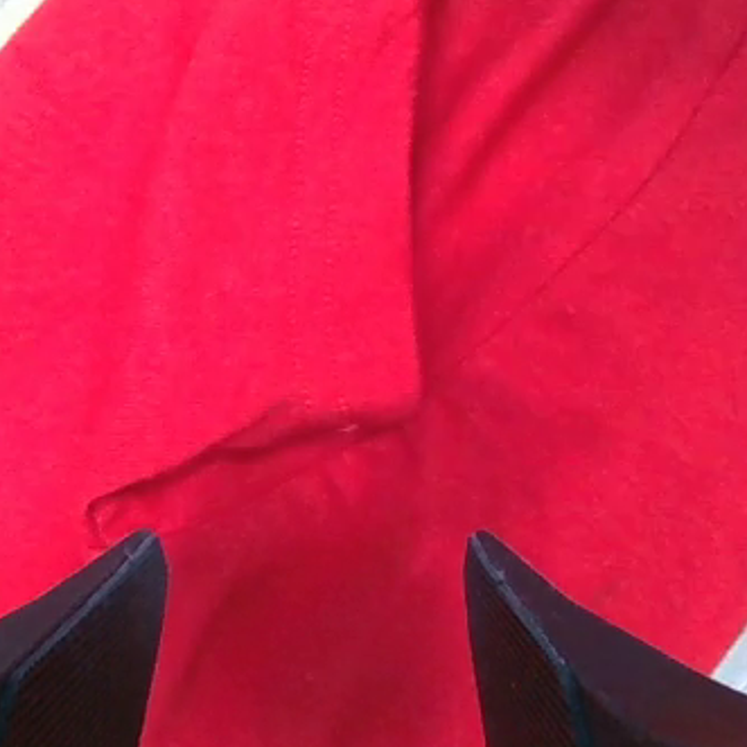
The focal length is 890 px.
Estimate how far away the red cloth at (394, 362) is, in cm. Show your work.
True size ~ 19.3 cm
Endpoints: (6, 50), (734, 635)
Apparent size = sqrt((734 - 6)**2 + (635 - 50)**2) = 934 px
Depth = focal length * true size / apparent size = 890 * 19.3 / 934 = 18.4 cm
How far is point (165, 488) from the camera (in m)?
0.165
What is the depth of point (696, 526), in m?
0.175
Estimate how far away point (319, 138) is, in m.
0.170
